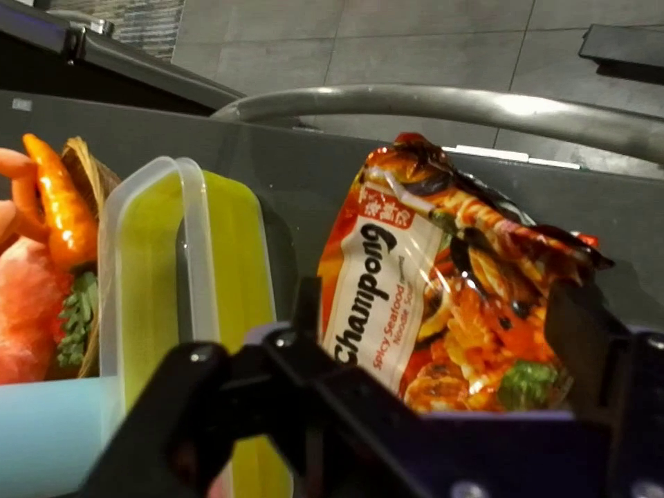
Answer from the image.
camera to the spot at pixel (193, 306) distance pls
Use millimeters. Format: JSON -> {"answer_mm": 285}
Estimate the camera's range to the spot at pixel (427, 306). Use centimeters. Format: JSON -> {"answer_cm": 20.6}
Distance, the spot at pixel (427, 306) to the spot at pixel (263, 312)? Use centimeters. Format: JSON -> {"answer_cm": 13.8}
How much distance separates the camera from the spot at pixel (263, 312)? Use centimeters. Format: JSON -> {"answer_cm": 31.7}
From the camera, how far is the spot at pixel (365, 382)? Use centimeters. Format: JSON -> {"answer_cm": 9.6}
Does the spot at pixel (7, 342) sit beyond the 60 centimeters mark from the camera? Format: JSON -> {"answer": false}
